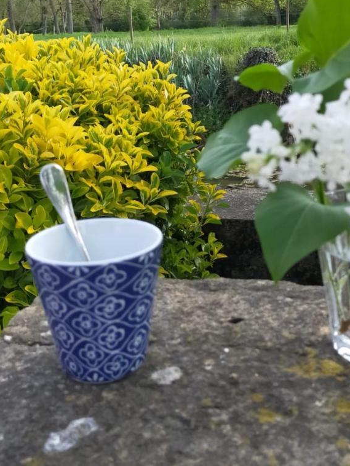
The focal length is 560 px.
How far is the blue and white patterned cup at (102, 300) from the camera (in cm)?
75.2
